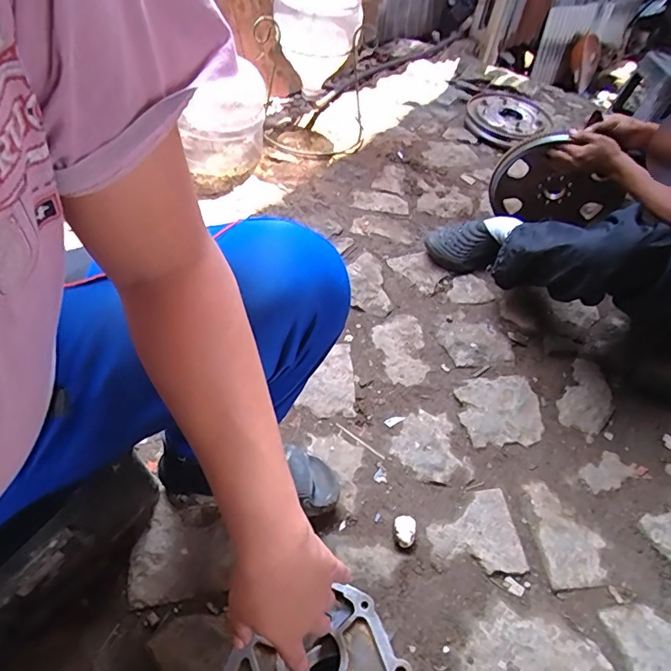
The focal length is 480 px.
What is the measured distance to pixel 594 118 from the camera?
107.9 centimetres

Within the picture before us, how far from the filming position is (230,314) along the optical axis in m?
0.368

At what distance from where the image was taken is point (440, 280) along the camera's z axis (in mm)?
1191

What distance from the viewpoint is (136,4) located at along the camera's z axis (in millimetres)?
227

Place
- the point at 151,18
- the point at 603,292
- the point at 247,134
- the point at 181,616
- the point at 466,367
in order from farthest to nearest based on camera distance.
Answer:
1. the point at 247,134
2. the point at 466,367
3. the point at 603,292
4. the point at 181,616
5. the point at 151,18

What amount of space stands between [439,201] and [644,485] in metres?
0.883

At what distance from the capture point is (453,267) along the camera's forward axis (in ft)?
3.966

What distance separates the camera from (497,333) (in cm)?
111.4

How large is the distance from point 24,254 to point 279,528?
25.5cm

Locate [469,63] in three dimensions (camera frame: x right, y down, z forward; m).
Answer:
(0.581, -1.175, 2.057)

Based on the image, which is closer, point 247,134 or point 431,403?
point 431,403

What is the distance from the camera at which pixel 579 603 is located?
771 mm

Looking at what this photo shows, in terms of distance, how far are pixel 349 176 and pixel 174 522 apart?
102.0 centimetres

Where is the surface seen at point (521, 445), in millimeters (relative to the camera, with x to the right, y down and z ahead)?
(373, 221, 956)

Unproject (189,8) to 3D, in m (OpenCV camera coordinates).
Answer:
(-0.078, -0.174, 0.253)

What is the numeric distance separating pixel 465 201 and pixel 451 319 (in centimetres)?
46.9

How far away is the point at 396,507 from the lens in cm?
85.5

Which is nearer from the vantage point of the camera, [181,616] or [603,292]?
[181,616]

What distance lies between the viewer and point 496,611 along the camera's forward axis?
0.755 m

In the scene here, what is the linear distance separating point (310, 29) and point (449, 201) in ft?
1.907

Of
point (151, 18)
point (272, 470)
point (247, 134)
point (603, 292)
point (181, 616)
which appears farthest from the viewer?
point (247, 134)

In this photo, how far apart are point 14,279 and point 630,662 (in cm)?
93.6

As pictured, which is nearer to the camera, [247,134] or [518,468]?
[518,468]
